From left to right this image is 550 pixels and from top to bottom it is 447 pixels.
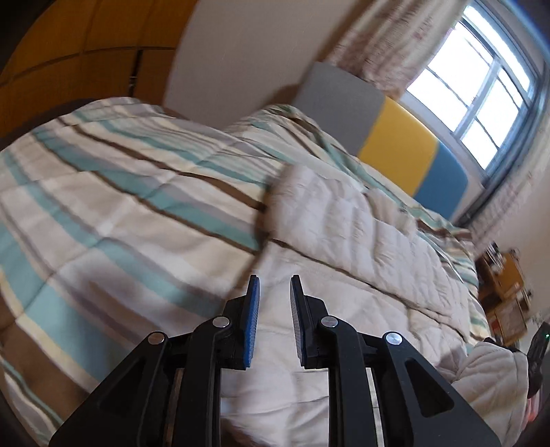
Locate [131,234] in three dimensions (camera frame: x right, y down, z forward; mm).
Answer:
(-159, 4, 195)

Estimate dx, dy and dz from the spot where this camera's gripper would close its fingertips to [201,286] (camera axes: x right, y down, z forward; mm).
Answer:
(-72, 20, 65)

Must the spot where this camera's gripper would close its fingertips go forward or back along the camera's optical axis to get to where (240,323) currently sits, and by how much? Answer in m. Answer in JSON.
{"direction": "back", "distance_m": 0.054}

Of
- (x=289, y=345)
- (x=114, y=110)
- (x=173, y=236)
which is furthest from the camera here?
(x=114, y=110)

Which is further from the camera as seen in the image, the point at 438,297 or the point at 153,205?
the point at 438,297

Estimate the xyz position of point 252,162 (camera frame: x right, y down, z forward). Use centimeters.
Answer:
(-4.4, -12.9, 38.4)

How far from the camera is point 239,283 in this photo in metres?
0.21

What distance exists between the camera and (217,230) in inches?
9.95

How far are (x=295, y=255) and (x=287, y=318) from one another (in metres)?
0.08

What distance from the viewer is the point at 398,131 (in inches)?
32.26

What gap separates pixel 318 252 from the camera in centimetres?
24.1

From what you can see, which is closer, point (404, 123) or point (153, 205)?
point (153, 205)

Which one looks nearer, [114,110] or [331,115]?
[114,110]

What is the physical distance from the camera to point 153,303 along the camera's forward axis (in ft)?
0.53

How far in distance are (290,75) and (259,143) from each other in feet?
2.76

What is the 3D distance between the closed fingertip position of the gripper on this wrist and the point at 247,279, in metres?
0.10

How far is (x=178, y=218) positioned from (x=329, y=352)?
0.757 ft

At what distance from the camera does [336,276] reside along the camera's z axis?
0.786 feet

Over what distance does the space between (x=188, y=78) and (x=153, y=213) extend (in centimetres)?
143.1

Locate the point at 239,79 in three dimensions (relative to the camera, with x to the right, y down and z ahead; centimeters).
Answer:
(-22.9, -94.3, 107.4)

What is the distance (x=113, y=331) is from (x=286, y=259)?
0.19 meters

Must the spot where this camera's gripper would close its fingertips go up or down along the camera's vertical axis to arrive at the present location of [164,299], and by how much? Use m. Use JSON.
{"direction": "down", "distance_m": 0.028}

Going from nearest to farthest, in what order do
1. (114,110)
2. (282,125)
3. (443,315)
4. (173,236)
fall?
1. (173,236)
2. (443,315)
3. (114,110)
4. (282,125)

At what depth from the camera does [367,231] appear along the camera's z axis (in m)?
0.31

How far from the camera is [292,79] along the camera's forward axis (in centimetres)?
101.3

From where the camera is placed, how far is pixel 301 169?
1.036 ft

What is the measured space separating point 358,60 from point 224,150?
36.72 inches
